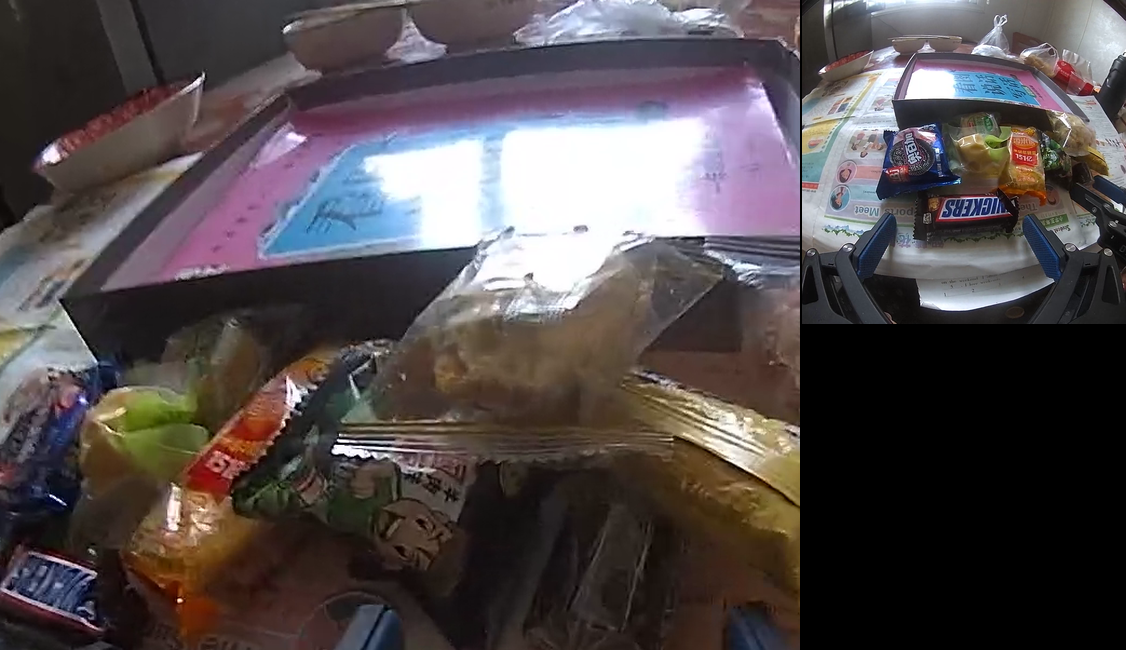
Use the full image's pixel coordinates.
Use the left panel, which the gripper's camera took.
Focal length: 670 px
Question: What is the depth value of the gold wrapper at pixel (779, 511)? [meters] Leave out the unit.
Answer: 0.09

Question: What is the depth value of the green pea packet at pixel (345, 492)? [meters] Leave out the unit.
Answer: 0.13

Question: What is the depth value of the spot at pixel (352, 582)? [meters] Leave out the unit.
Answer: 0.15

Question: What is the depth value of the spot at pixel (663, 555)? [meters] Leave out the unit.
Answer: 0.11

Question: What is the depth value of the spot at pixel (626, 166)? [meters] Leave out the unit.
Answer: 0.27

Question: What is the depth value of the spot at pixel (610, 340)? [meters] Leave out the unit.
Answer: 0.12

